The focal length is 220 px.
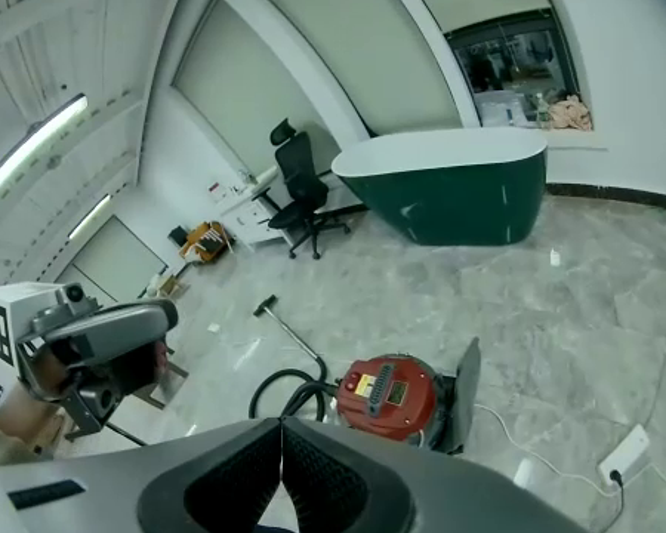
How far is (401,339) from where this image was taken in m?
1.10

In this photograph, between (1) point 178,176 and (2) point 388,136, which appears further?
(1) point 178,176

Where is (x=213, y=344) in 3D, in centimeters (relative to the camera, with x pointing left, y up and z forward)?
(114.4, -73.8, 187.2)

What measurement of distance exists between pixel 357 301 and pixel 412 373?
0.93 metres

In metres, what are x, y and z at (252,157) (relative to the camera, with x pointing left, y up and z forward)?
(0.992, 1.472, 2.772)

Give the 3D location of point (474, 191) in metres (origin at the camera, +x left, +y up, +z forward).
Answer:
(-0.708, 0.384, 1.086)

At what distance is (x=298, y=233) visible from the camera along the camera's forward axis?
8.903ft

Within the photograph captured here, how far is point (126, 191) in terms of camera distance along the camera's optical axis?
13.952 ft

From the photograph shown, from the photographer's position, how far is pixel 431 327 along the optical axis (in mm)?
1080

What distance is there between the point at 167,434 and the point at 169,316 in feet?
6.61

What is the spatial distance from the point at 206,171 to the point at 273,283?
2.31m

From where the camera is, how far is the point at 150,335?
0.434 ft

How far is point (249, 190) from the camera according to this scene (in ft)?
7.59

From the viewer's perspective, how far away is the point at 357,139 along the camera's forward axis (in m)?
1.91

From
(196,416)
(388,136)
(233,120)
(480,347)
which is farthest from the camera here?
(233,120)

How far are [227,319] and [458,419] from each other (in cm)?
220.7

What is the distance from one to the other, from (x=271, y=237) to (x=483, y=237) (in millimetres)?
2199

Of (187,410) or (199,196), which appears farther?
(199,196)

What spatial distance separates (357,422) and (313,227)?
1968mm

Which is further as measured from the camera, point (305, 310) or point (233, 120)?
point (233, 120)

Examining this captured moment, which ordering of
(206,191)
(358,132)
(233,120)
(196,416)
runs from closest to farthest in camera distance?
(196,416), (358,132), (233,120), (206,191)

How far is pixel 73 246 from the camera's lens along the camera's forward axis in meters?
3.15

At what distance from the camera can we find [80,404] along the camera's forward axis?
3.87 inches
